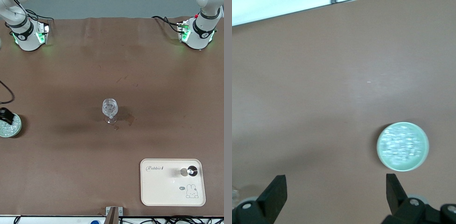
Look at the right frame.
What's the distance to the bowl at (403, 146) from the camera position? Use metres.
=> Roughly 0.512m from the viewpoint.
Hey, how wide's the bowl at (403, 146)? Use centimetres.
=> My estimate is 14.2cm.
